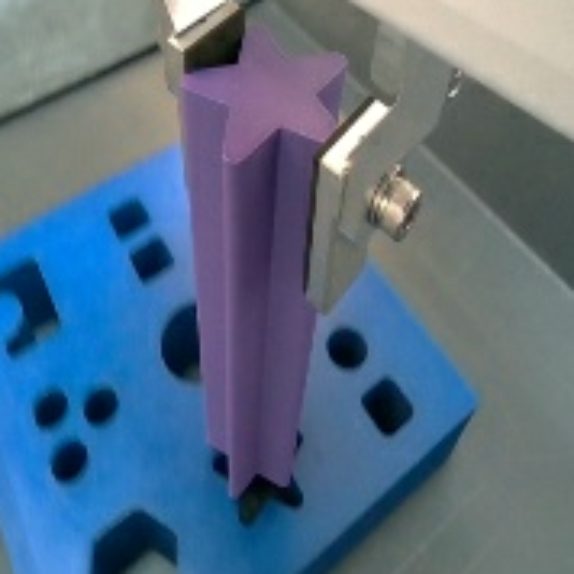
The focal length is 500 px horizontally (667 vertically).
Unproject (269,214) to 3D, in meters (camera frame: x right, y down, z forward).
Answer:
(-0.005, -0.014, 0.132)

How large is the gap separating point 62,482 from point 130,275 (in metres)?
0.098

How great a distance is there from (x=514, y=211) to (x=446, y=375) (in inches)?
6.50

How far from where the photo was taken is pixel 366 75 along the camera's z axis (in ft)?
1.585

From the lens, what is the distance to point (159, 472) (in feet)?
0.790

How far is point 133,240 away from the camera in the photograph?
1.029 ft

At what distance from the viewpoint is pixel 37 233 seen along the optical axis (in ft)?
1.018

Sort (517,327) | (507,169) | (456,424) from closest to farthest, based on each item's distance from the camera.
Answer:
(456,424), (517,327), (507,169)

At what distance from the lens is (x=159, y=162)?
34.9 centimetres

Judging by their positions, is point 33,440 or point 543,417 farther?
point 543,417

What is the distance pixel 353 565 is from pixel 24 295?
236mm

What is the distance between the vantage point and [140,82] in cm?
47.2

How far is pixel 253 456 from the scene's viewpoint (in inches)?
7.75

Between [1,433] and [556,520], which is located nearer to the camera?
[1,433]

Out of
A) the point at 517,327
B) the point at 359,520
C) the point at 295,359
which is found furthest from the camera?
the point at 517,327

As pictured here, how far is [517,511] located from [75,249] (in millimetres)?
290

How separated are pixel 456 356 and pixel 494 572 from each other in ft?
0.352

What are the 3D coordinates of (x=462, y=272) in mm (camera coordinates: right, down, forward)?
(129, -7, 385)

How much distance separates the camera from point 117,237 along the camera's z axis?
1.028 ft

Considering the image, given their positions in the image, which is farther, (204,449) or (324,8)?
(324,8)

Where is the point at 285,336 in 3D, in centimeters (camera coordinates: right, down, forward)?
(-0.1, 1.2, 15.8)

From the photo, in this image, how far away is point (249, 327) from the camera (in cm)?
15.1

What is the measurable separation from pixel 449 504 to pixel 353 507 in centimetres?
8.6
